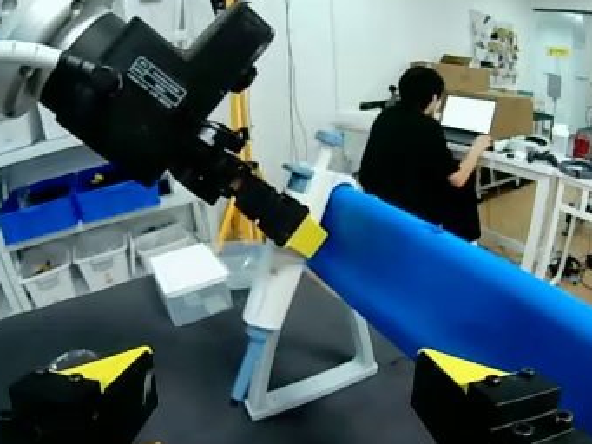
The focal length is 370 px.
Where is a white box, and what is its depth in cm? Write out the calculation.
Location: (193, 278)
Opposite edges: (161, 293), (229, 270)
Apparent size = √((229 − 161)² + (293 − 270)²) = 72 px
Physical size ≈ 10.8 cm
Distance = focal length × physical size ÷ apparent size = 370 × 10.8 ÷ 72 = 55.5 cm
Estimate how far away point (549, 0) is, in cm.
365.3
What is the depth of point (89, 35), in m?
0.14
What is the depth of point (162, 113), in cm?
16.3
